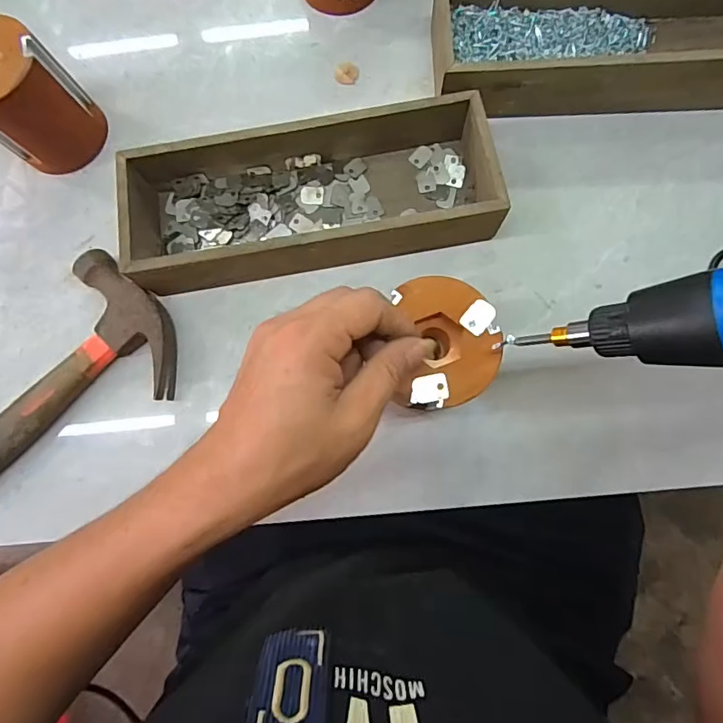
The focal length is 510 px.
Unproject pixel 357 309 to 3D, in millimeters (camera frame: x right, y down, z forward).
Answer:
(-2, -27, 247)

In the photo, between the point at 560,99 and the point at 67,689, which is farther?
the point at 560,99

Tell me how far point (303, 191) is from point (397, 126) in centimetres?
9.4

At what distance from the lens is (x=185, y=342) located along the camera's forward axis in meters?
0.414

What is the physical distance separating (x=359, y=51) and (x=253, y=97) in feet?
0.355

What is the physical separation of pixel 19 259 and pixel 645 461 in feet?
1.728

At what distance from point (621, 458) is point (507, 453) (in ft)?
0.263

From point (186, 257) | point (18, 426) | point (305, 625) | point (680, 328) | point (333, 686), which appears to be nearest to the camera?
point (680, 328)

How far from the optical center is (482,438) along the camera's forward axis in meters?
0.394

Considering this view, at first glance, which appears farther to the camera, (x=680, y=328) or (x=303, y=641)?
(x=303, y=641)

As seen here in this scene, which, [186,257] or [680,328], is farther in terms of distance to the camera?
[186,257]

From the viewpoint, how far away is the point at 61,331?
41.9 centimetres

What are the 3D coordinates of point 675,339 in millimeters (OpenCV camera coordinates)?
(124, -10, 198)

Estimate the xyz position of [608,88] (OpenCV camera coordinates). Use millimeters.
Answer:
(201, -223, 381)

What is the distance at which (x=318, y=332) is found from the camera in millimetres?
234

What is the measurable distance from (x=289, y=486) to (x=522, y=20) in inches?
16.87

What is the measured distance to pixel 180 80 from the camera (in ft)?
1.452

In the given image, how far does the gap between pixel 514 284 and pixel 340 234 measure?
0.150m

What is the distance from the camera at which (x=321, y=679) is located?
0.247 metres

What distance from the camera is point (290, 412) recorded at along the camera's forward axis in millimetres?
229

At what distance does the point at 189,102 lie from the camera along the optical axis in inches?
17.31

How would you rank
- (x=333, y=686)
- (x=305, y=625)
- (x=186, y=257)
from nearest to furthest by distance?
1. (x=333, y=686)
2. (x=305, y=625)
3. (x=186, y=257)

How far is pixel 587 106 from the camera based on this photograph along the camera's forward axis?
1.316 ft
